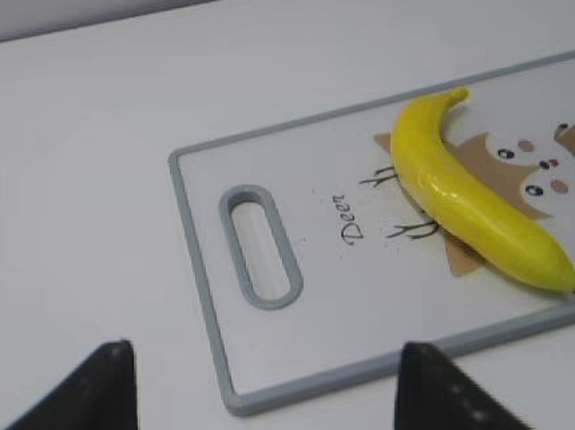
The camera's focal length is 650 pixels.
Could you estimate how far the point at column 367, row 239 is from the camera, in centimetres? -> The point at column 367, row 239 sits about 45.0 cm away.
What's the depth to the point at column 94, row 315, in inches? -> The depth is 16.9 in.
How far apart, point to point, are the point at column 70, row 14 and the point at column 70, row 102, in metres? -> Best guess: 0.134 m.
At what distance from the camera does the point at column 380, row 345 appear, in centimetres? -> Somewhere near 39.7 cm.
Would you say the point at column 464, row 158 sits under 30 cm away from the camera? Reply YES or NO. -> NO
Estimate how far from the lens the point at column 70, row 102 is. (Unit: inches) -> Estimated at 23.1 in.
